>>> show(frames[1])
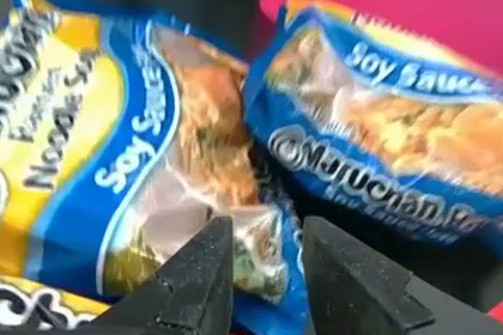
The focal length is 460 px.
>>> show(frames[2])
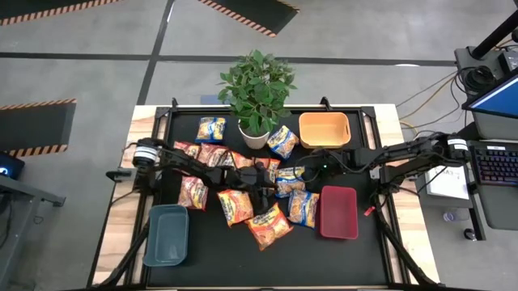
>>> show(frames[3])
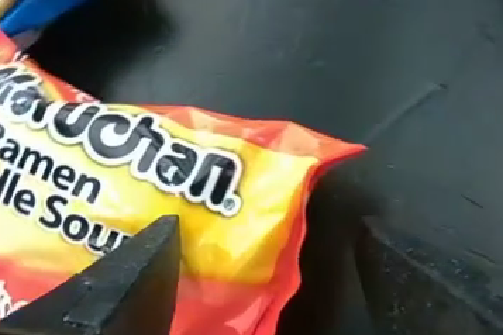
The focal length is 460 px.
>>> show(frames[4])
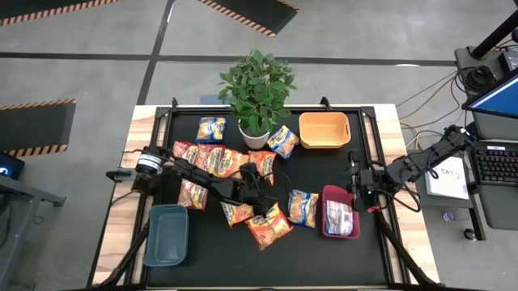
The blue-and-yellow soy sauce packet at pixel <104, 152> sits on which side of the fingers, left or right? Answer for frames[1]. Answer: Left
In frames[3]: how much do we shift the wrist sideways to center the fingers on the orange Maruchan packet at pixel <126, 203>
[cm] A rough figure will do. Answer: 3 cm to the left
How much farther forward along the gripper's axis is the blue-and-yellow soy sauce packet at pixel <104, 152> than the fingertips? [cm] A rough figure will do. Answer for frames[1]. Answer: 2 cm
